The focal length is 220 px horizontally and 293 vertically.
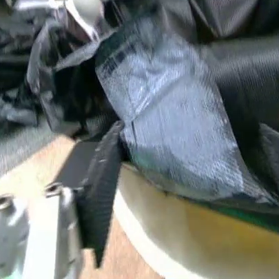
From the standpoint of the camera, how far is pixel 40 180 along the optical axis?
2.087 ft

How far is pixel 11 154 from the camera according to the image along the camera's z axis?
70.4 centimetres

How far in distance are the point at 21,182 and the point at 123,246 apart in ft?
1.06

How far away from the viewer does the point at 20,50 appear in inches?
30.87

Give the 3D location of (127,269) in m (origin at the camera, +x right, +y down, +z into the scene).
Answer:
(-0.022, 0.199, 0.464)

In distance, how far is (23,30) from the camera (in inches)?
31.34

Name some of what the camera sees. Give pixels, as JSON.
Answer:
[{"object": "bin", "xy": [221, 242]}]

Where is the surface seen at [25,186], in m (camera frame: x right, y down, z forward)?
(-0.298, 0.093, 0.624)

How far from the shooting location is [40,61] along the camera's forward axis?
0.72m

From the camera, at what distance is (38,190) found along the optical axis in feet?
2.02

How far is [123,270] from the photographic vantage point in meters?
0.47

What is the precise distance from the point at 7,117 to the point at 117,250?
0.49 metres

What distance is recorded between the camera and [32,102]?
0.78 metres
